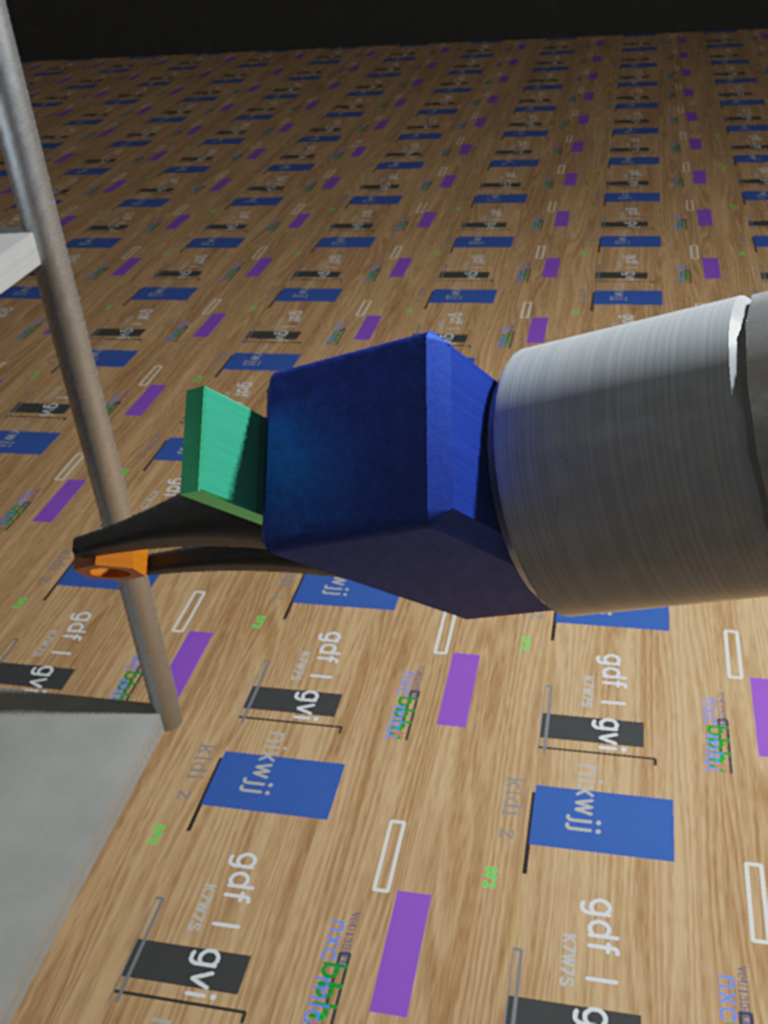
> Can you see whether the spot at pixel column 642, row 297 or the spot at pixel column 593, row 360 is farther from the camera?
The spot at pixel column 642, row 297.
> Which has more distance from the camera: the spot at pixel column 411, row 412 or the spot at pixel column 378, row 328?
The spot at pixel column 378, row 328.
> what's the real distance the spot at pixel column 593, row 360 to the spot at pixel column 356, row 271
1.175 meters.
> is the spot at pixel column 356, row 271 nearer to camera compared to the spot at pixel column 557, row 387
Nope.
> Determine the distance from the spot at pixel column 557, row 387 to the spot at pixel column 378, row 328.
0.994 meters.
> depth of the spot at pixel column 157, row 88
2.517 meters.
